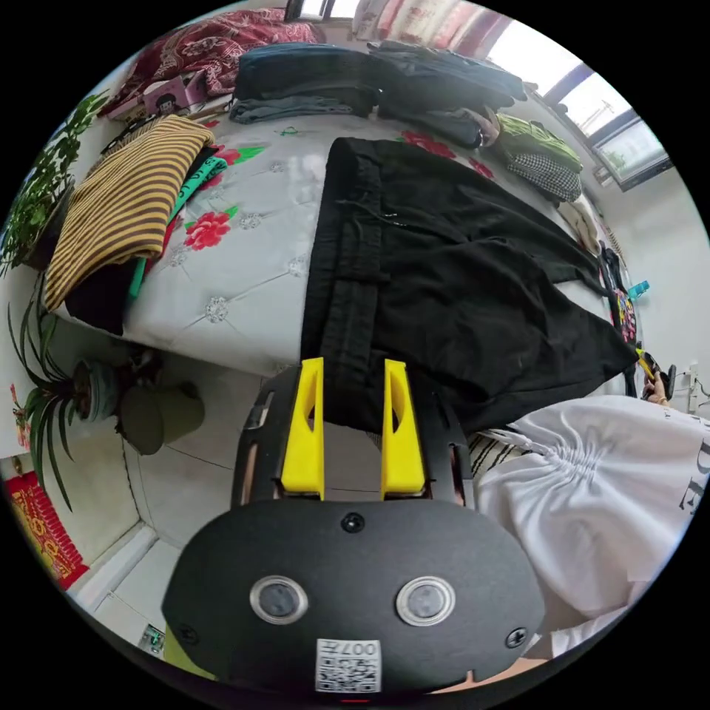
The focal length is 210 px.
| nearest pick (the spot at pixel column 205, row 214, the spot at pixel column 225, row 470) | spot at pixel column 205, row 214 |
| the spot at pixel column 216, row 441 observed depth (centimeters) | 109.0 |
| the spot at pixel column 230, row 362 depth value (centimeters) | 30.3 |
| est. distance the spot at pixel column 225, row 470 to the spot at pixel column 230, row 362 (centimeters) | 125.3 |
